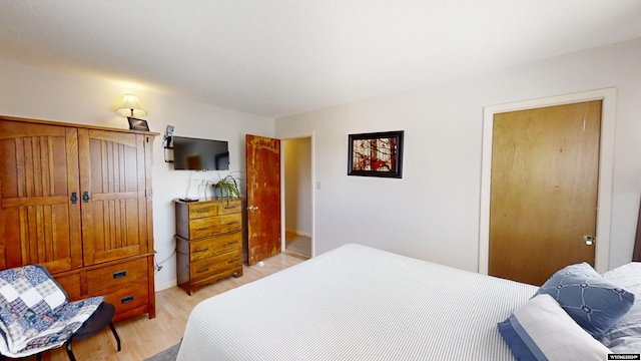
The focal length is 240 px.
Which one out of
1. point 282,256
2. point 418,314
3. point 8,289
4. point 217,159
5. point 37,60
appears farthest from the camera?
point 282,256

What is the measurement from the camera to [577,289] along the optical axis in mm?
938

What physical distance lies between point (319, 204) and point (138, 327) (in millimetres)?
2395

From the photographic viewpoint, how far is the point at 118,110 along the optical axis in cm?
238

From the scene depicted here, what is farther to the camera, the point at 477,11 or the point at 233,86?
the point at 233,86

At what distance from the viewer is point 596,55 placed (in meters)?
1.76

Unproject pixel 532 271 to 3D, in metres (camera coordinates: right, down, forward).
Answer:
(1.86, 0.79, 2.08)

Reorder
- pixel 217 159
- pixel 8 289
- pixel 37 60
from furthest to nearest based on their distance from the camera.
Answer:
1. pixel 217 159
2. pixel 37 60
3. pixel 8 289

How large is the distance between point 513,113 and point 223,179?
3336 millimetres

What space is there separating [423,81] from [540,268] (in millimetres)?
1990

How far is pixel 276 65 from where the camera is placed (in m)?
2.04

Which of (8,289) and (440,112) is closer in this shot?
(8,289)

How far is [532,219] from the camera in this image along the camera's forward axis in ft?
6.79

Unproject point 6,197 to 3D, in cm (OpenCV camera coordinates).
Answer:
(-215, 11, 163)

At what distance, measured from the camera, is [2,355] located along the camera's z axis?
1.30 m

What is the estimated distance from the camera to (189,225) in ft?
8.77

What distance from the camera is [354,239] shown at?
3.23 metres

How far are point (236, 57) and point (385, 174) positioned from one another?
1984 mm

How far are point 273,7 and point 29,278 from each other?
238 cm

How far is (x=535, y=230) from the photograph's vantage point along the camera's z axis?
206 centimetres

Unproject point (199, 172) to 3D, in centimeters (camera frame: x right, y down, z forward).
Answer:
(-160, -10, 316)

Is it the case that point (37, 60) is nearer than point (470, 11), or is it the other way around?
point (470, 11)

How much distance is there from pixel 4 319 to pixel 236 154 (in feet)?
8.43
